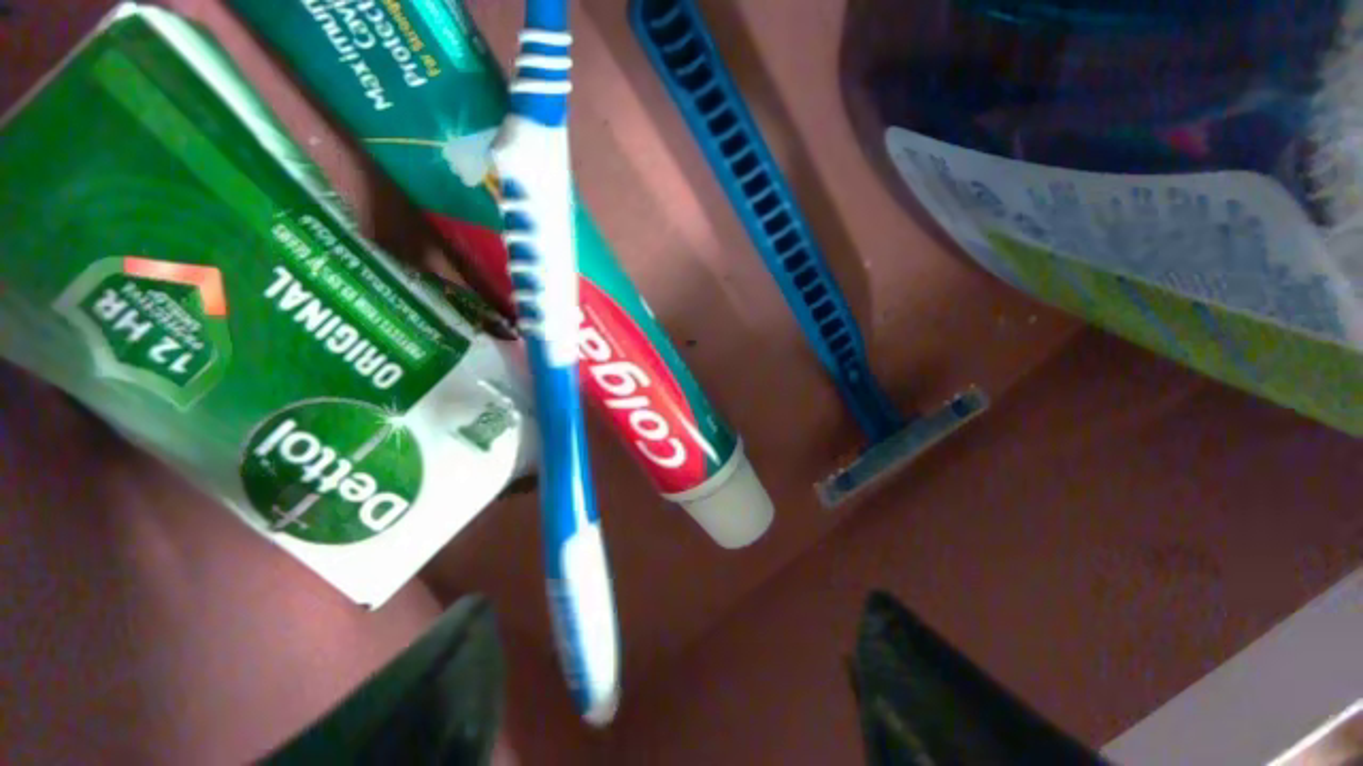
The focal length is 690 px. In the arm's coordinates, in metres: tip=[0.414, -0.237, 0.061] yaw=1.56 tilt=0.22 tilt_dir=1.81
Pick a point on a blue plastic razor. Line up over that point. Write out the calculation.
Blue plastic razor: pixel (778, 254)
Where the gripper would land: (626, 460)
Gap right in the picture ≈ 0.036 m
Gap up in the picture ≈ 0.036 m
Picture right, in the arm's axes = (cos(yaw), sin(yaw)) = (cos(1.56), sin(1.56)) = (0.011, 1.000)
Picture up, in the arm's axes = (-sin(yaw), cos(yaw)) = (-1.000, 0.011)
Move = gap right × picture right + gap up × picture up = 0.036 × (0.011, 1.000) + 0.036 × (-1.000, 0.011) = (-0.036, 0.036) m
Goal = tip + move = (0.414, -0.237) + (-0.036, 0.036) = (0.378, -0.201) m
Length of the move = √((-0.036)² + 0.036²) = 0.051 m
Lined up already (within 0.02 m)? 0.051 ≥ 0.02, so no
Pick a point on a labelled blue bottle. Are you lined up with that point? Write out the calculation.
Labelled blue bottle: pixel (1108, 213)
Where the gripper would land: (626, 460)
Gap right in the picture ≈ 0.053 m
Gap up in the picture ≈ 0.056 m
Picture right, in the arm's axes = (cos(yaw), sin(yaw)) = (cos(1.56), sin(1.56)) = (0.011, 1.000)
Picture up, in the arm's axes = (-sin(yaw), cos(yaw)) = (-1.000, 0.011)
Move = gap right × picture right + gap up × picture up = 0.053 × (0.011, 1.000) + 0.056 × (-1.000, 0.011) = (-0.055, 0.054) m
Goal = tip + move = (0.414, -0.237) + (-0.055, 0.054) = (0.359, -0.183) m
Length of the move = √((-0.055)² + 0.054²) = 0.077 m
Lined up (within 0.02 m)? 0.077 ≥ 0.02, so no
